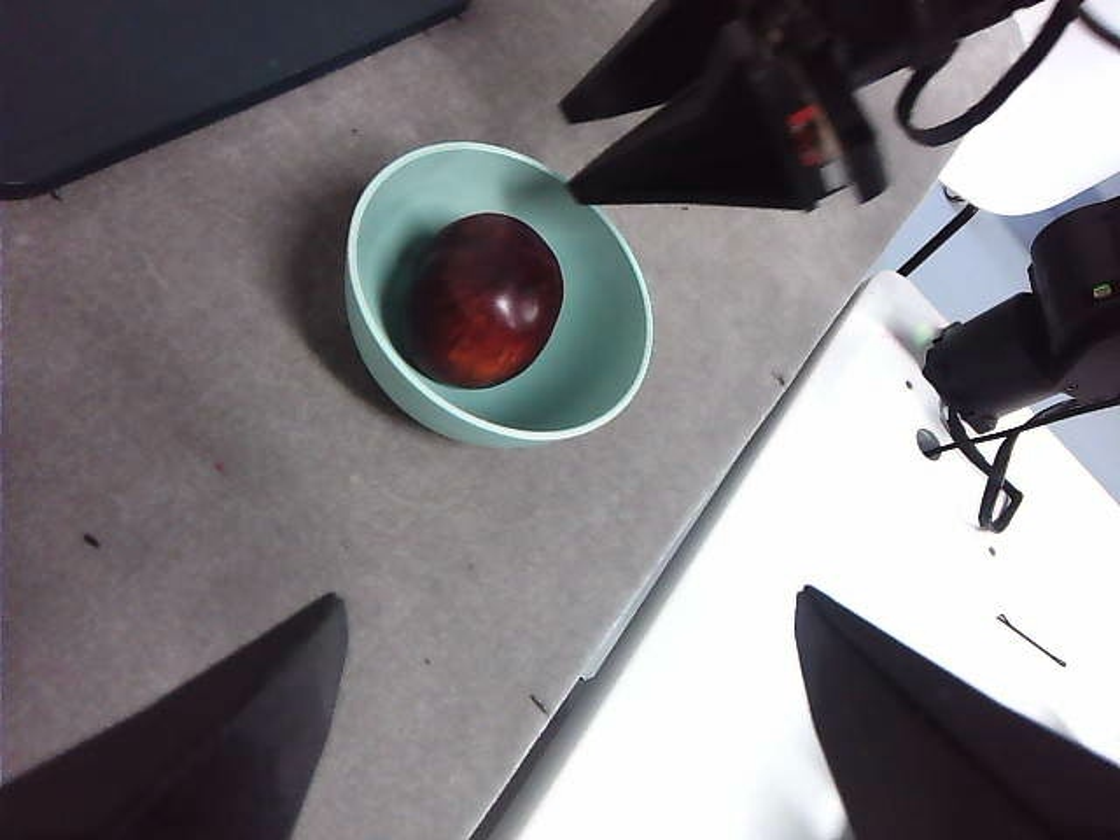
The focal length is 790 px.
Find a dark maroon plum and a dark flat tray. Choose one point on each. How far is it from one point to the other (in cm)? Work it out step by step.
Dark maroon plum: at (485, 300), depth ≈ 28.1 cm
Dark flat tray: at (174, 70), depth ≈ 30.8 cm
Gap in the image plane ≈ 15.4 cm
Depth gap = 30.8 - 28.1 = 2.7 cm
Total distance = sqrt(gap in the image plane^2 + depth gap^2) = sqrt(15.4^2 + 2.7^2) = 15.6 cm
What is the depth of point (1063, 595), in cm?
47.5
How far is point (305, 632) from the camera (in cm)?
10.7
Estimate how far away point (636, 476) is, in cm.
35.4
